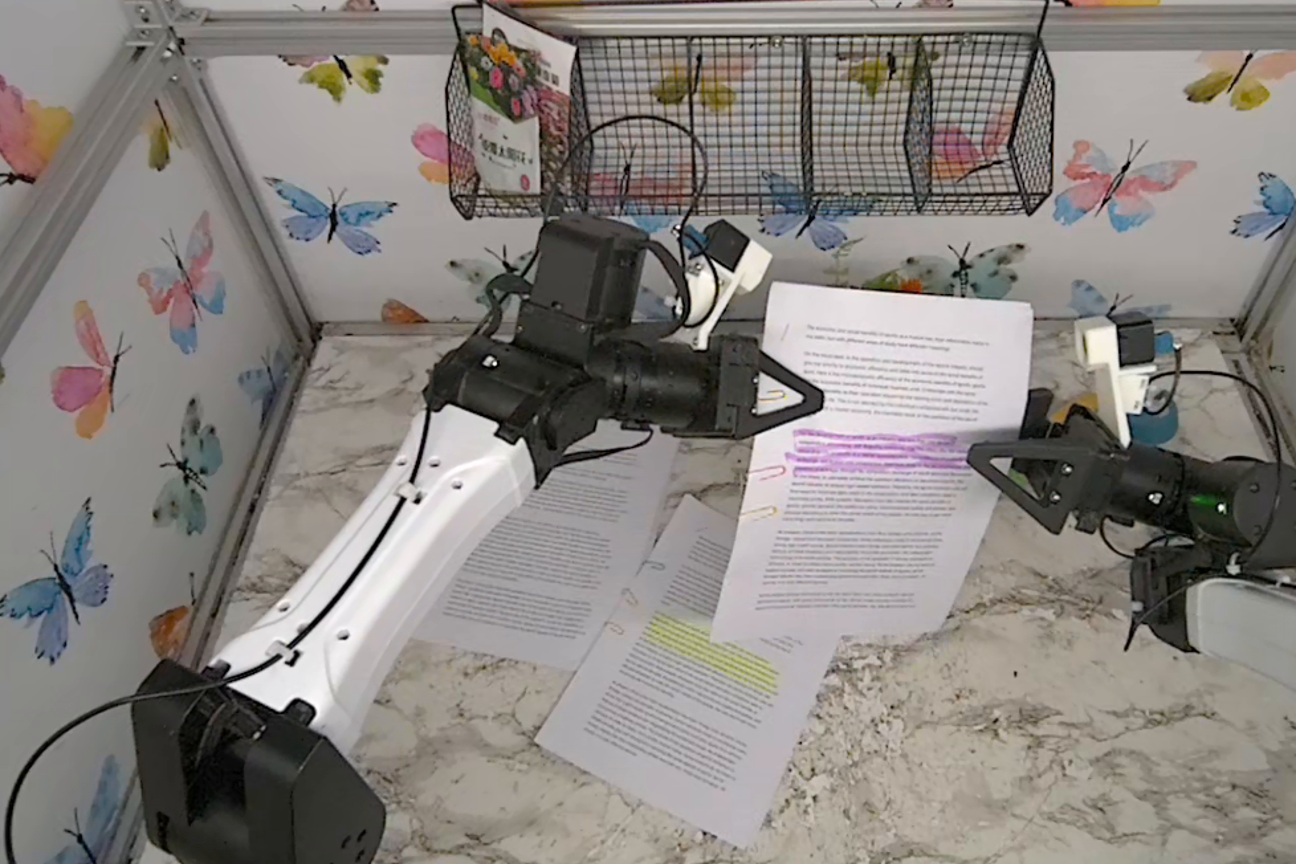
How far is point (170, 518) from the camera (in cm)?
100.8
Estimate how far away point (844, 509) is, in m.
0.750
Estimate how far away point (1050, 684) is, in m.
0.943
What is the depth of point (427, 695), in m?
0.933
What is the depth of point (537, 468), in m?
0.562
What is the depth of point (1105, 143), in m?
1.088
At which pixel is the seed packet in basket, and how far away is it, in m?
(513, 73), 0.896 m
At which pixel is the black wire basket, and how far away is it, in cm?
(851, 102), 98.6 cm
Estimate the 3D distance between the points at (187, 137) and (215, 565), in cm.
44.7
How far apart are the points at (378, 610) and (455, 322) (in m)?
0.842
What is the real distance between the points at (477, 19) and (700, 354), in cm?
45.2
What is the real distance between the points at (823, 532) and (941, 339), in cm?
16.8
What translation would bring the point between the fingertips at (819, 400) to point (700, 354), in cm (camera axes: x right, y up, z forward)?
-8.4, 3.0, -5.3
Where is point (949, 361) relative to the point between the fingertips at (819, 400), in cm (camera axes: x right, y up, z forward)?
9.8, 3.0, 2.0
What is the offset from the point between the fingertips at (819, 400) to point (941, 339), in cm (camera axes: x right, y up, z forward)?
9.2, 4.6, 2.1
